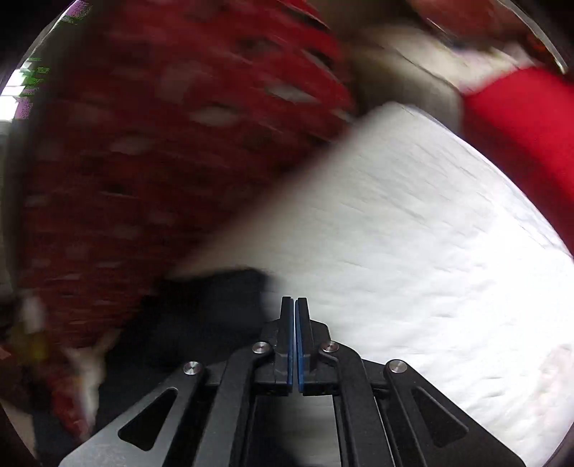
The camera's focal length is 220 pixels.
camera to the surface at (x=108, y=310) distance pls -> approx. 341 mm
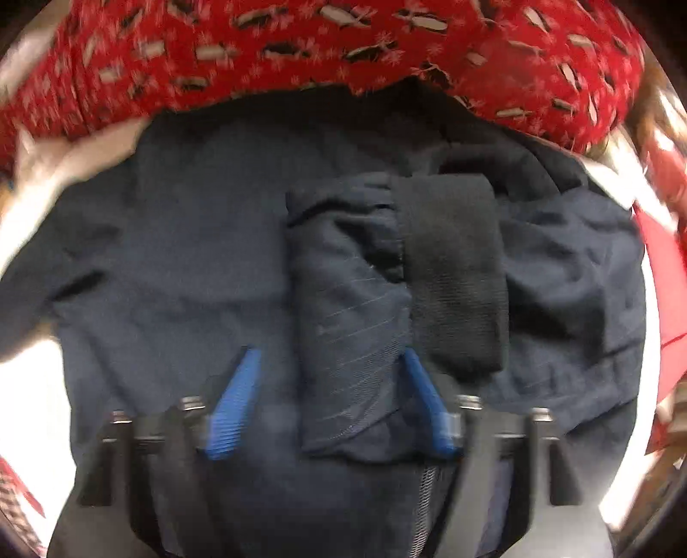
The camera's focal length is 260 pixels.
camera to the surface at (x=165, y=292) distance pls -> approx. 124 mm
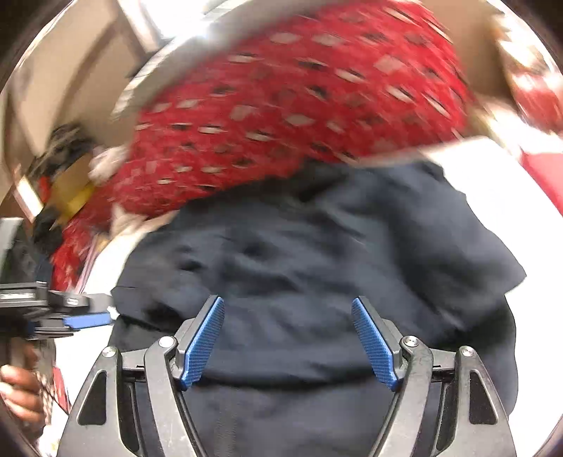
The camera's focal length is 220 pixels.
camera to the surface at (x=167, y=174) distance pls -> approx. 495 mm
